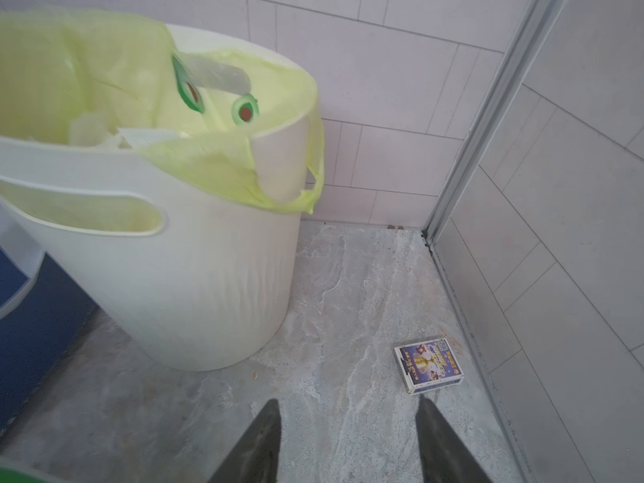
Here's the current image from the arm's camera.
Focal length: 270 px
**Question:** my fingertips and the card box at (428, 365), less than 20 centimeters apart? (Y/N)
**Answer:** N

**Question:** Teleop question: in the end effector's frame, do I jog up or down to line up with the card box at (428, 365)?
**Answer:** down

